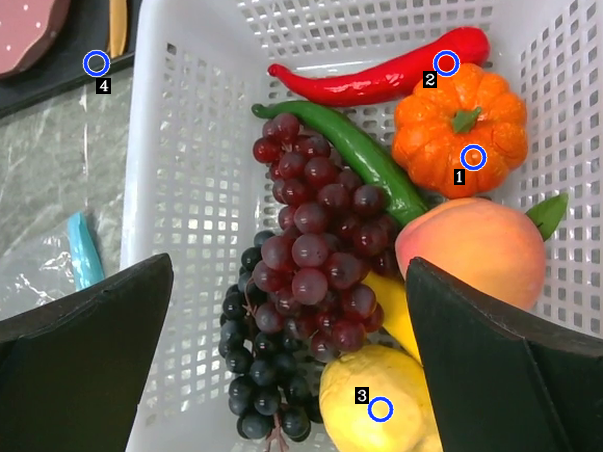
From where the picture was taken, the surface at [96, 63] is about 40.3 centimeters away.
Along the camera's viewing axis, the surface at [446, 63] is 25.9 centimeters out.
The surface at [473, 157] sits 23.1 centimeters from the camera.
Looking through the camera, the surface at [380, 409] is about 22.5 centimeters away.
